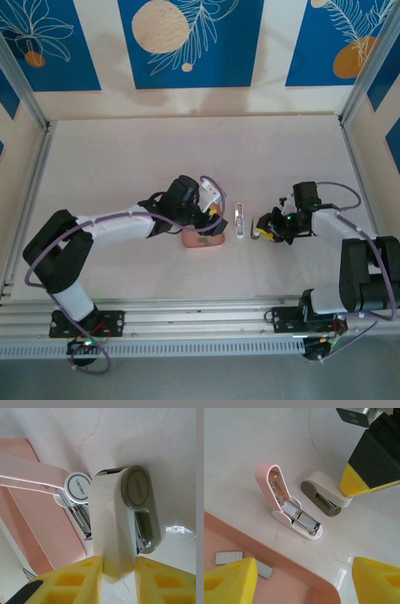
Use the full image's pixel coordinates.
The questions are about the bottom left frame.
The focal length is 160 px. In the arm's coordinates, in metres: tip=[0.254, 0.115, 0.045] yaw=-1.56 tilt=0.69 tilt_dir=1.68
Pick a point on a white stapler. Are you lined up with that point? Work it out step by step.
White stapler: pixel (110, 522)
Spot straight below the gripper: (119, 563)
Error right in the picture ≈ -0.007 m
Error up in the picture ≈ 0.026 m
Picture right, in the arm's axes = (cos(yaw), sin(yaw)) = (cos(-1.56), sin(-1.56)) = (0.011, -1.000)
Picture up, in the arm's axes = (-sin(yaw), cos(yaw)) = (1.000, 0.011)
Move = error right * picture right + error up * picture up = -0.007 * (0.011, -1.000) + 0.026 * (1.000, 0.011) = (0.026, 0.007) m
Target = tip + move = (0.254, 0.115) + (0.026, 0.007) = (0.280, 0.122) m
Length of the move = sqrt(0.026^2 + 0.007^2) = 0.027 m
Lined up (within 0.02 m)? 0.027 >= 0.02, so no
